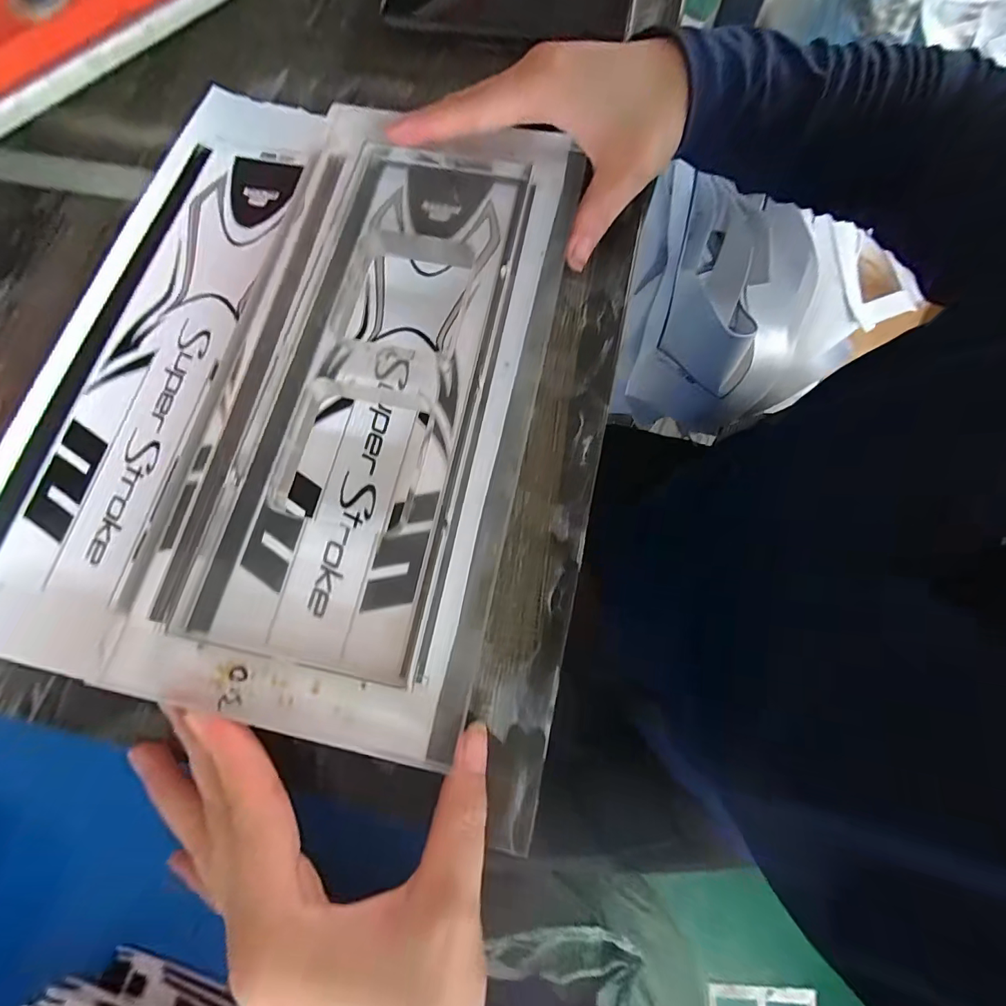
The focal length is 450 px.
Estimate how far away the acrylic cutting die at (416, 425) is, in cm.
22.4
